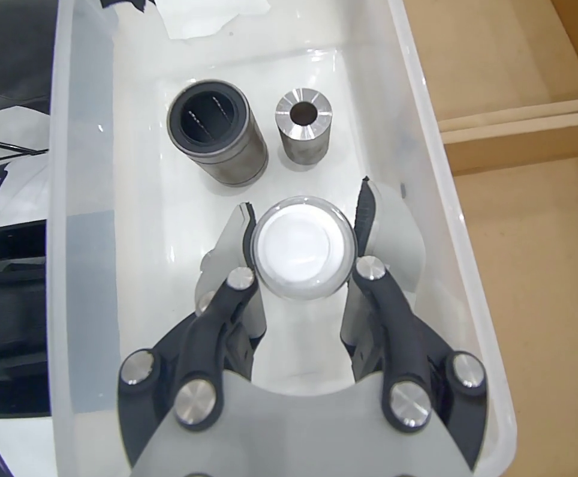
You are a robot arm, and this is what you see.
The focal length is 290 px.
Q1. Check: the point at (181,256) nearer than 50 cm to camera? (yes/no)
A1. yes

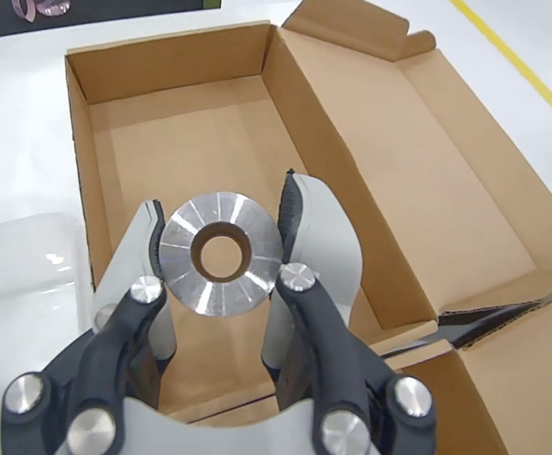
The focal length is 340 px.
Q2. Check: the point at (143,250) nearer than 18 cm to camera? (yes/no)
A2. yes

